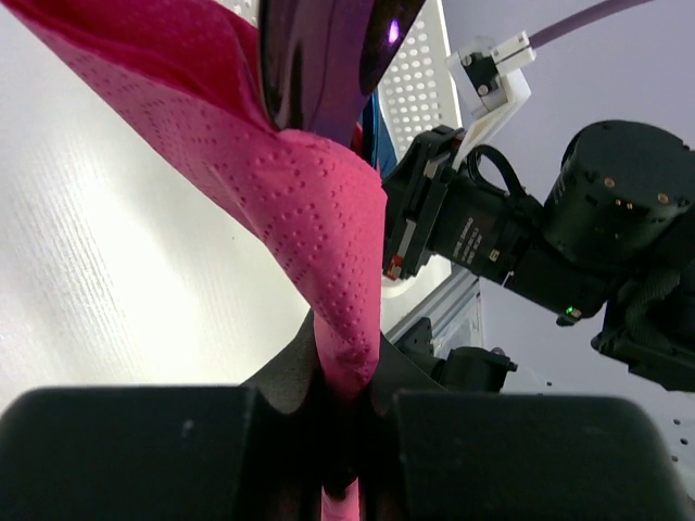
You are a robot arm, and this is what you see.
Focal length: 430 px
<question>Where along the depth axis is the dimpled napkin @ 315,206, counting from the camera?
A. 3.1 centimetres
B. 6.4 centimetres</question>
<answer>B</answer>
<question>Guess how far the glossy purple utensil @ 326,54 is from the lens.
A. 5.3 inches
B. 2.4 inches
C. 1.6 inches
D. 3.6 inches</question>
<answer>B</answer>
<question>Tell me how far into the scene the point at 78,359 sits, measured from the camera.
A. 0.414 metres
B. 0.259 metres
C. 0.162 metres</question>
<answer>B</answer>
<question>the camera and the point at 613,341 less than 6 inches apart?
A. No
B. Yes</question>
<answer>A</answer>
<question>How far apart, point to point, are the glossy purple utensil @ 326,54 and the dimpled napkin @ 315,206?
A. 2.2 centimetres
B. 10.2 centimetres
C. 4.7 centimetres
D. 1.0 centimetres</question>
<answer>A</answer>
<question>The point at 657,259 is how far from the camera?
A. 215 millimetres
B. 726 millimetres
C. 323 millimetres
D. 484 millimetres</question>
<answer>A</answer>
